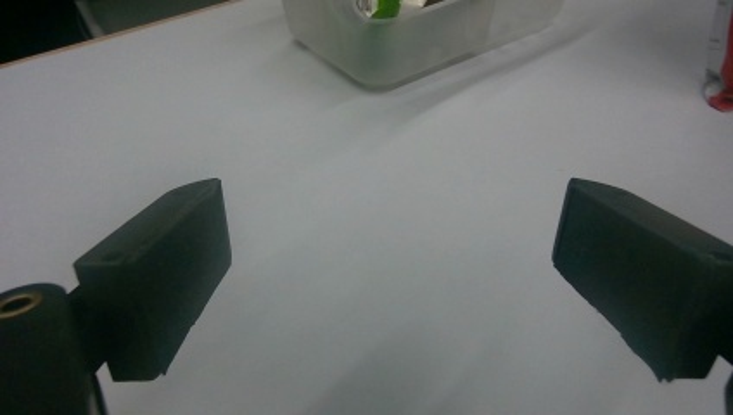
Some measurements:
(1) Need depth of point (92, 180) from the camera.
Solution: 206mm
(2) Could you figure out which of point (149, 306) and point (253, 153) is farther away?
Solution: point (253, 153)
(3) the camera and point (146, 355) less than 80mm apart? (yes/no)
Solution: yes
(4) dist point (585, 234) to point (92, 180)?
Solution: 236mm
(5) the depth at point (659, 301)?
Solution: 66mm
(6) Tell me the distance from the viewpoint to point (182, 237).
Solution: 74mm
